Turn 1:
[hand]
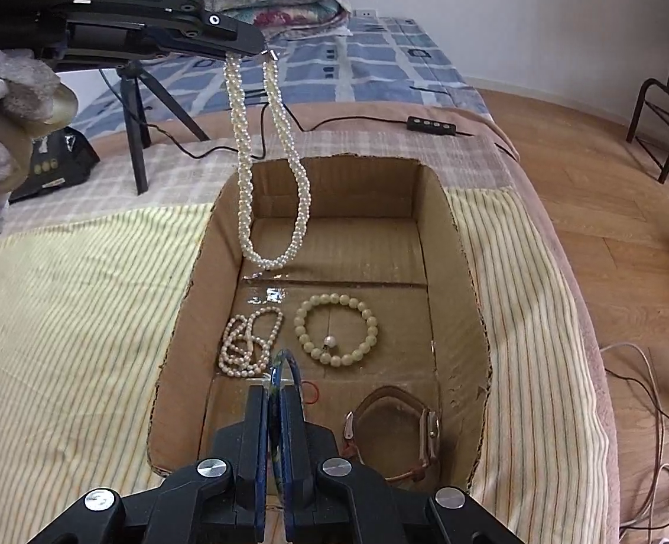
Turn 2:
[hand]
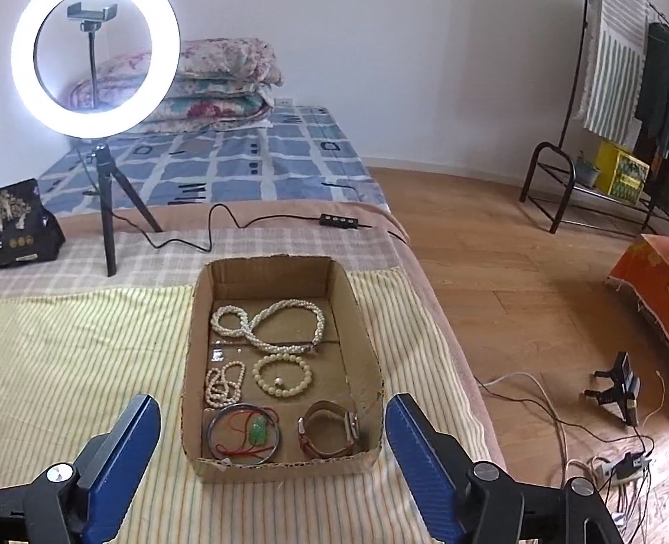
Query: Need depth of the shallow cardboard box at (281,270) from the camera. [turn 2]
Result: 45 cm
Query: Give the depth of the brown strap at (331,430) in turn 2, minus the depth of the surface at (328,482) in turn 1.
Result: 26 cm
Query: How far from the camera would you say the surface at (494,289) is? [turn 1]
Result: 28 cm
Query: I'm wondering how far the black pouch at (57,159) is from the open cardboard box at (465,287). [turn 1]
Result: 56 cm
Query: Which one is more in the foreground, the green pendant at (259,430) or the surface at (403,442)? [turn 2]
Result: The surface at (403,442)
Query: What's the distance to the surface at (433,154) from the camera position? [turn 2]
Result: 184 cm
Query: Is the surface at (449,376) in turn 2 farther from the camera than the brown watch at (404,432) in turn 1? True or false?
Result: True
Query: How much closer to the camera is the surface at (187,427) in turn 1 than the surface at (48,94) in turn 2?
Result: 17 cm
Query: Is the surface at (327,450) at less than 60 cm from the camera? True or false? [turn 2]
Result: True
